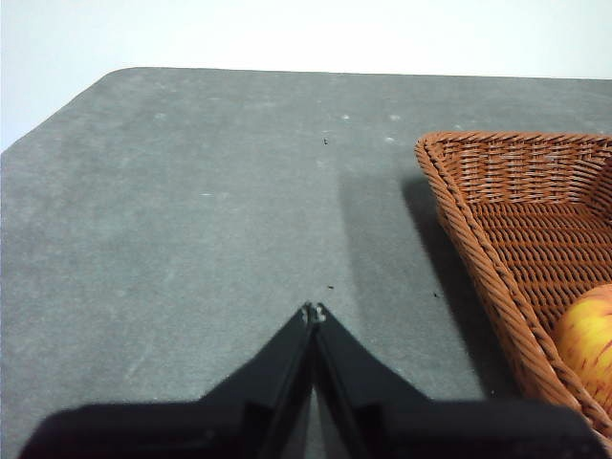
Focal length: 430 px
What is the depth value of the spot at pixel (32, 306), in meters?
about 0.284 m
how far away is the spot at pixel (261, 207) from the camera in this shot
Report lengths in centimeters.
about 39.0 cm
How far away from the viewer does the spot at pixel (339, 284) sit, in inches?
about 12.2 in
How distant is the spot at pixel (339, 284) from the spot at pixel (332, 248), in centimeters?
about 4.3 cm
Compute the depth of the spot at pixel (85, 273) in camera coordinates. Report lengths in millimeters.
about 312 mm
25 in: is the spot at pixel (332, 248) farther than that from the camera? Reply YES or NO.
NO
